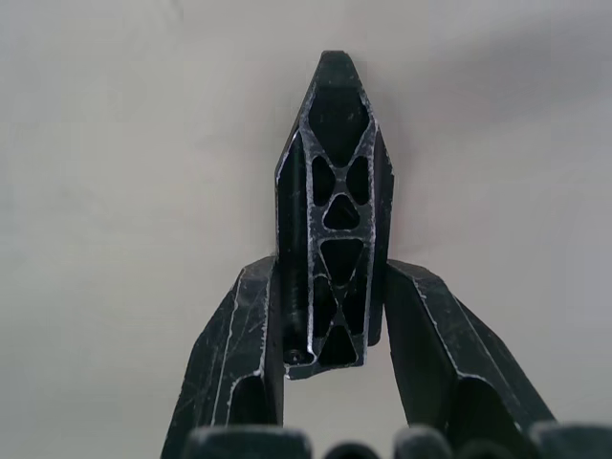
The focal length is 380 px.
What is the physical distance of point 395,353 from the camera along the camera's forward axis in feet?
0.284

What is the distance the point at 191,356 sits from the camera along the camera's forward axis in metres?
0.064

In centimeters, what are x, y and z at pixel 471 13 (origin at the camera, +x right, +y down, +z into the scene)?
(4.0, -5.1, 8.8)

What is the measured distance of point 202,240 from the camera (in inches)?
4.06

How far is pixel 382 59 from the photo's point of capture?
0.091 m

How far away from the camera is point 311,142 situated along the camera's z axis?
0.081m

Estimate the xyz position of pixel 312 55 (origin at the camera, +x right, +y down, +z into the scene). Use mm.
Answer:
(1, -42, 91)

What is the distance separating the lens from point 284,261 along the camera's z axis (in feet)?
0.291

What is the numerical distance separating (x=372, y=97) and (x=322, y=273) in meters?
0.046

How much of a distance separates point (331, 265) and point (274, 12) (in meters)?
0.061

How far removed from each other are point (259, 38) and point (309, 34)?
0.012m

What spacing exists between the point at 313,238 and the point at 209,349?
33 mm

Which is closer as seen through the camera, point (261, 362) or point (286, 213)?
point (261, 362)

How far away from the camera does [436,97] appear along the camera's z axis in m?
0.093

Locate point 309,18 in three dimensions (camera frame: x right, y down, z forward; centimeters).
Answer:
(0.1, -4.9, 8.8)

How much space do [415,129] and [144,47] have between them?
0.070 meters

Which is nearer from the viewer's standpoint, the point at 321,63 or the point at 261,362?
the point at 261,362

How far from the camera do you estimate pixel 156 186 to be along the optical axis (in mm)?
98

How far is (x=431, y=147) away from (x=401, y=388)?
60 millimetres

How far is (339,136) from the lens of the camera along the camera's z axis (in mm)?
81
